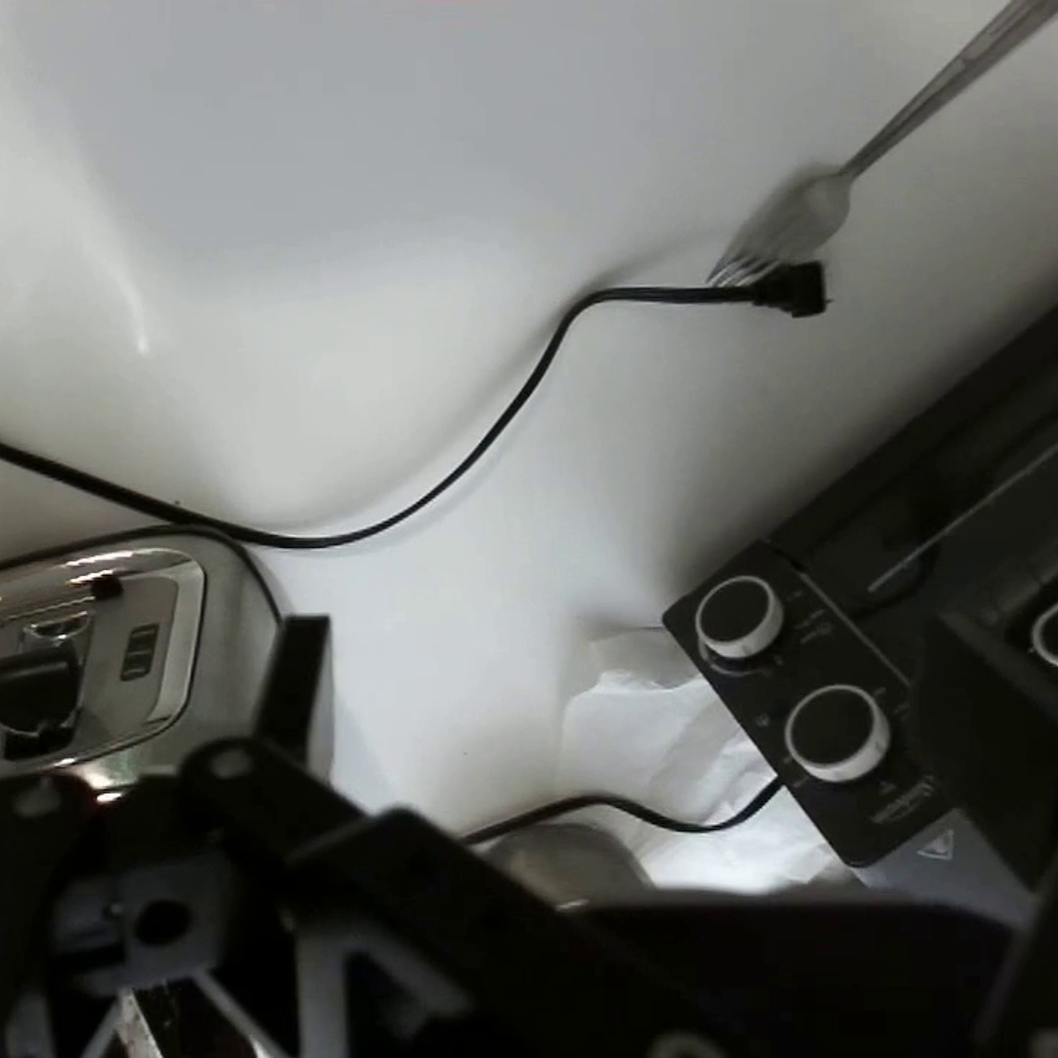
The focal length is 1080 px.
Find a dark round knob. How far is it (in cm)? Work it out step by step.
Location: (836, 732)
Edges: (805, 696), (872, 770)
Apparent size = sqrt((872 - 805)^2 + (770 - 696)^2) = 100 px
Physical size: about 4.6 cm
Distance = focal length * physical size / apparent size = 1080 * 4.6 / 100 = 49.7 cm
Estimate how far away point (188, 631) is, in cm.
45.7
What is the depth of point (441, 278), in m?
0.510
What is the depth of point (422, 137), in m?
0.480
